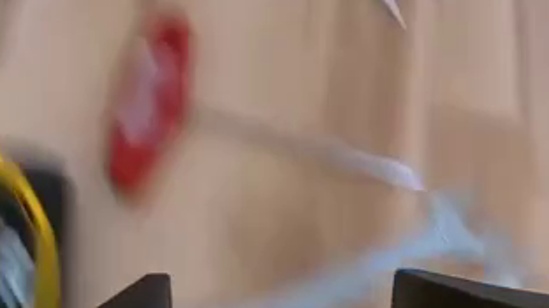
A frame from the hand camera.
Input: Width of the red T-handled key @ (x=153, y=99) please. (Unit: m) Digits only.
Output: 0.03
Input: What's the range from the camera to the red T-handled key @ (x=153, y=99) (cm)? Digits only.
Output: 22
